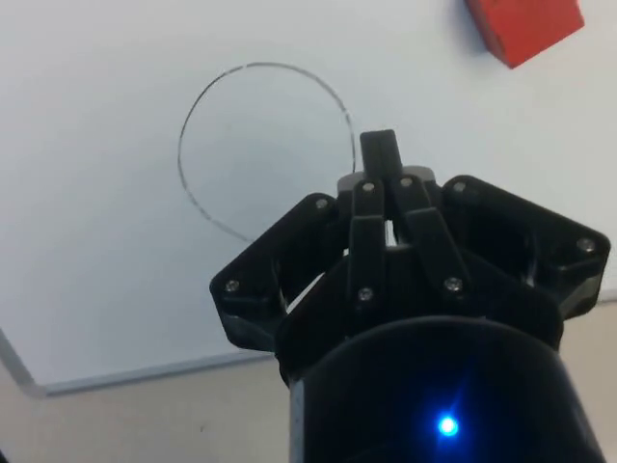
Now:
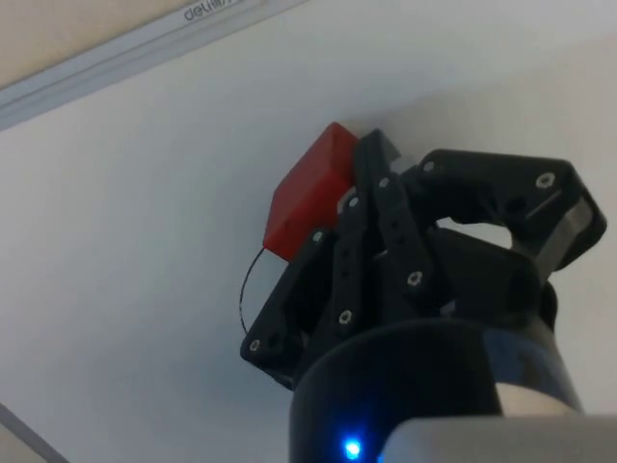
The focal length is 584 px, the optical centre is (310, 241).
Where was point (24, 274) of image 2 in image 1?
[0, 85]
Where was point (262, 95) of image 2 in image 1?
out of view
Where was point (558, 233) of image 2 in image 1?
moved
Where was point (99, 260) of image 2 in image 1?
[70, 80]
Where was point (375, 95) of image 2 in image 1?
out of view
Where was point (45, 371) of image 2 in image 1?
out of view
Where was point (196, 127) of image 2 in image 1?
out of view
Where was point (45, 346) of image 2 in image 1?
out of view
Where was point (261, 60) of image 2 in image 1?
out of view
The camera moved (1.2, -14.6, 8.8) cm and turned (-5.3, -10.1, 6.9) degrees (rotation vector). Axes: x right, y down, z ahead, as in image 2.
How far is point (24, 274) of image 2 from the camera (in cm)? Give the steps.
Same point in image 1: (0, 85)
Lens distortion: small
Corrected for the turn = (0, 85) rotated by (5.3, 10.1, -6.9) degrees = (97, 71)
Shift in y = 71 − 274 = -203 px
Pixels from centre = 71 − 241 = -170 px
Depth = (focal length × move down − pixels from centre × move ahead) / shift = (584 × (-14.6) − (-170) × 8.8) / (-203) = (-8526.4 − (-1496)) / (-203) = -7030.4 / (-203) = 34.6 cm
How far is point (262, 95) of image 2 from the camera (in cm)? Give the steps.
Same point in image 1: out of view, so can't triangulate
Depth by eye ≈ 26.9 cm
